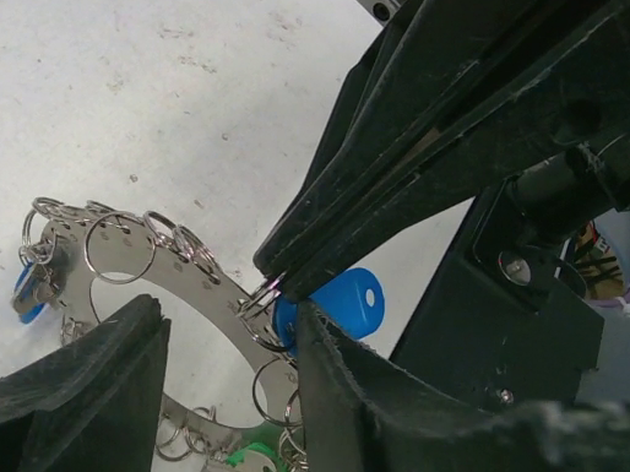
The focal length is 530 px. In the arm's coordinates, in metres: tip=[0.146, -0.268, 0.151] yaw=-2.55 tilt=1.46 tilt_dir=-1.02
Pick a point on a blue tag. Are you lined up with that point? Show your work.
Blue tag: pixel (349, 297)
Spot straight below the gripper: (219, 314)
Offset right in the image ≈ 0.029 m
Offset up in the image ≈ 0.000 m
Image right, in the arm's axes = (cos(yaw), sin(yaw)) = (cos(-2.55), sin(-2.55)) = (-0.830, -0.558)
Image up, in the arm's axes = (-sin(yaw), cos(yaw)) = (0.558, -0.830)
Move = offset right * image right + offset up * image up = 0.029 * (-0.830, -0.558) + 0.000 * (0.558, -0.830) = (-0.024, -0.016) m
Goal = tip + move = (0.146, -0.268) + (-0.024, -0.016) = (0.122, -0.284) m
Length of the move = sqrt((-0.024)^2 + (-0.016)^2) = 0.029 m
Lined up (within 0.02 m)? 0.029 >= 0.02, so no
